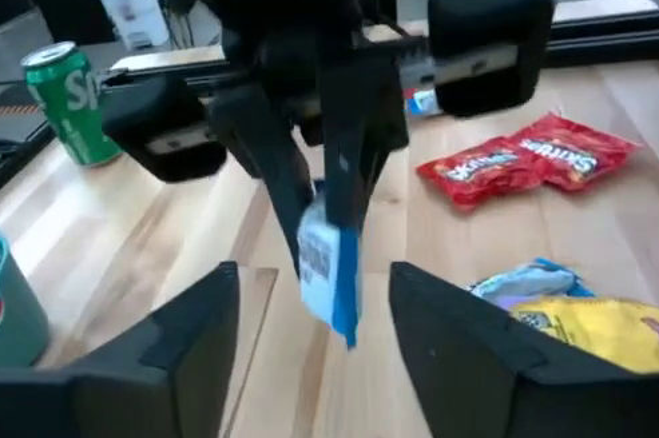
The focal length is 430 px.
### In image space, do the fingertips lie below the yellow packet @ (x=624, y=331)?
No

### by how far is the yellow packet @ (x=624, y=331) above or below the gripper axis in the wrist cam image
Down 2.6 inches

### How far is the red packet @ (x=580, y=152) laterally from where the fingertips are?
Right 8.6 inches

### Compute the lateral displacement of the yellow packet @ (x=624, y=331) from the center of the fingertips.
Right 5.9 inches

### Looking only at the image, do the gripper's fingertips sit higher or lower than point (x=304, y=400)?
Higher

